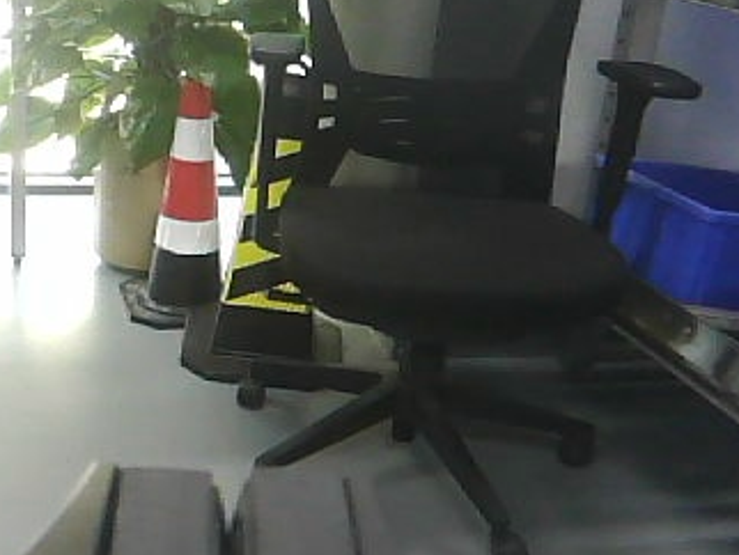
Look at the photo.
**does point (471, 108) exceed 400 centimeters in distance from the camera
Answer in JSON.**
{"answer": false}

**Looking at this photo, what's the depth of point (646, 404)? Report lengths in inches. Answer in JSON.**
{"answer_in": 88.9}

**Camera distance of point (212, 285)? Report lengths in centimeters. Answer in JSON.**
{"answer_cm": 238.5}

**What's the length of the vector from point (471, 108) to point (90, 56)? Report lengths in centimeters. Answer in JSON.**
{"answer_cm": 98.7}

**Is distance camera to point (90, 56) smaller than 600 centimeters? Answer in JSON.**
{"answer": true}

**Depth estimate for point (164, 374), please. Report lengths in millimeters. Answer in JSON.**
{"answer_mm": 2125}

